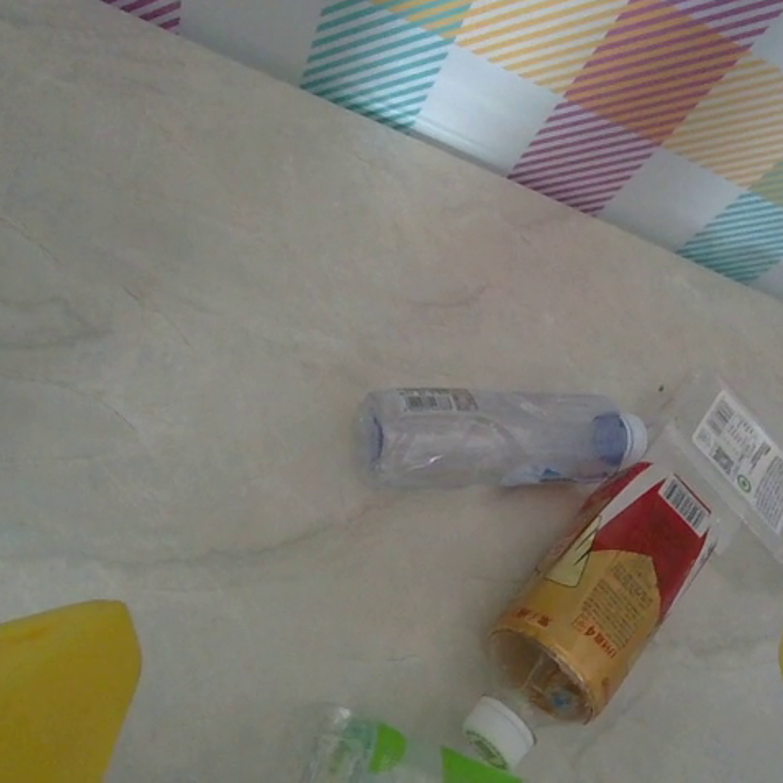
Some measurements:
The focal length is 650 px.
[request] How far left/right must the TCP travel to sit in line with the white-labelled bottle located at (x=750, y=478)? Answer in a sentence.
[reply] The off-center distance of the white-labelled bottle located at (x=750, y=478) from the gripper centerline is 7.7 inches to the right.
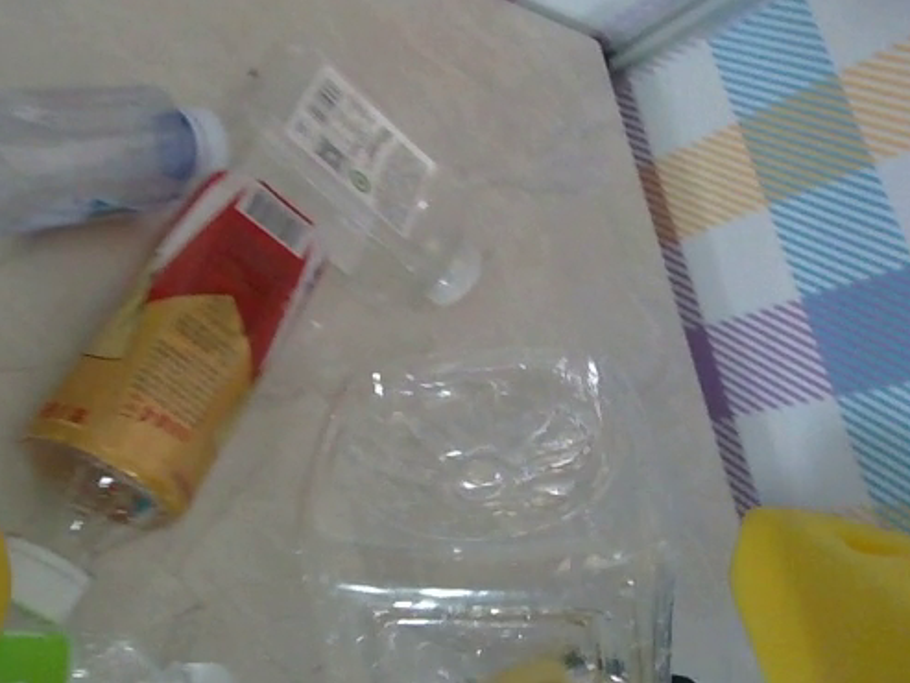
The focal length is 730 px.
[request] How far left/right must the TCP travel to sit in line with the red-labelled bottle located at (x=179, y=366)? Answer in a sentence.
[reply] The off-center distance of the red-labelled bottle located at (x=179, y=366) from the gripper centerline is 2.6 inches to the left.
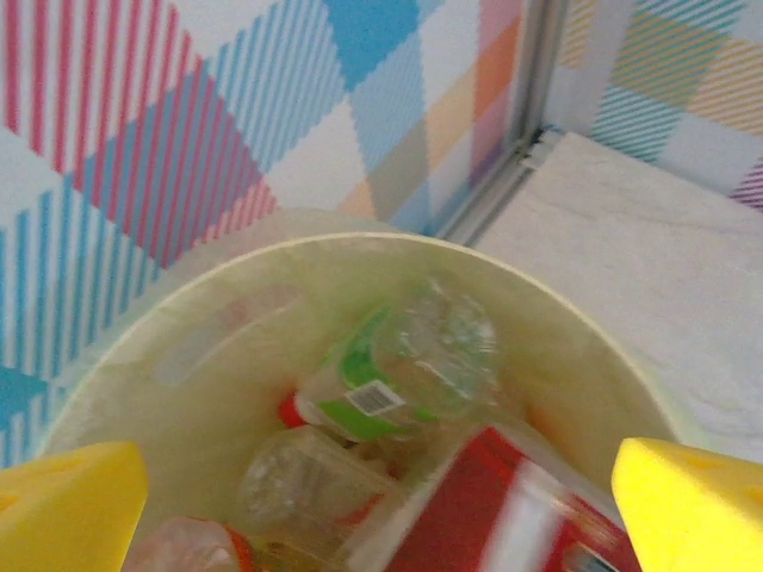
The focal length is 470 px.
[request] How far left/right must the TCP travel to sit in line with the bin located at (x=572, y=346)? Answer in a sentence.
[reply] The off-center distance of the bin located at (x=572, y=346) from the gripper centerline is 3.3 inches to the right.
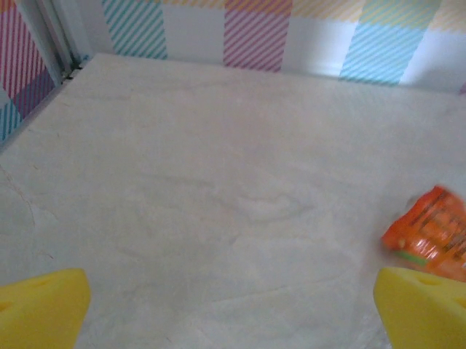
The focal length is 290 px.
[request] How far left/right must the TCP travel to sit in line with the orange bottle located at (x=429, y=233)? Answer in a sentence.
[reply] The off-center distance of the orange bottle located at (x=429, y=233) from the gripper centerline is 5.4 inches to the right.
